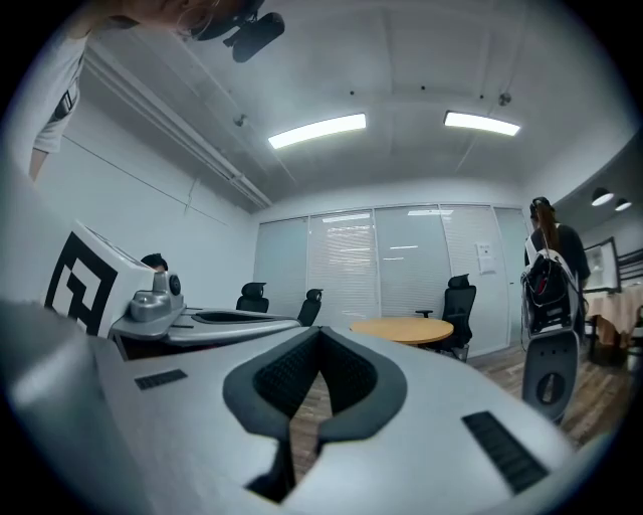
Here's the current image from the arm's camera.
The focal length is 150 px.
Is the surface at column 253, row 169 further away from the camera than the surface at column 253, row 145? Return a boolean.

True

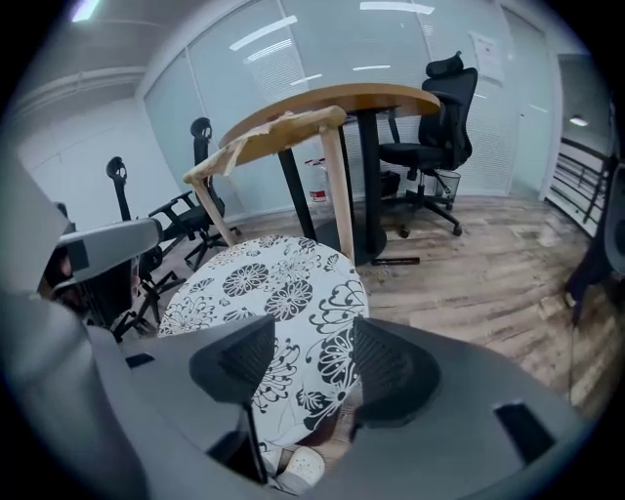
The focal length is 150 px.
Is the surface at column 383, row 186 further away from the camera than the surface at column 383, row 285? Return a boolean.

True

